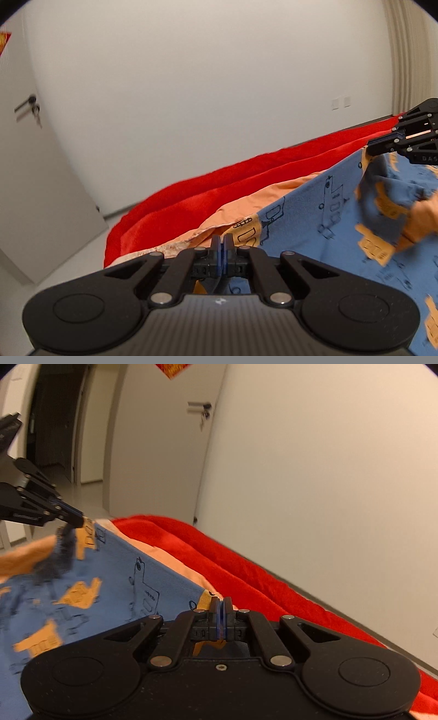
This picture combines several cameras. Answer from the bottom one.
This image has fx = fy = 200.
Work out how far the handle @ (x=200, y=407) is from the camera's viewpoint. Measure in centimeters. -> 114.4 centimeters
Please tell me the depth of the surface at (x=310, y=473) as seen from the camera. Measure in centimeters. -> 98.2 centimeters
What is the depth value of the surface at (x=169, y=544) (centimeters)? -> 40.7 centimeters
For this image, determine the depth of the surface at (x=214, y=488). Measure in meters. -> 1.397 meters
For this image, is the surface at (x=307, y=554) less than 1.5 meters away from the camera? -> yes
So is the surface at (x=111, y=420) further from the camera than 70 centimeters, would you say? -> yes
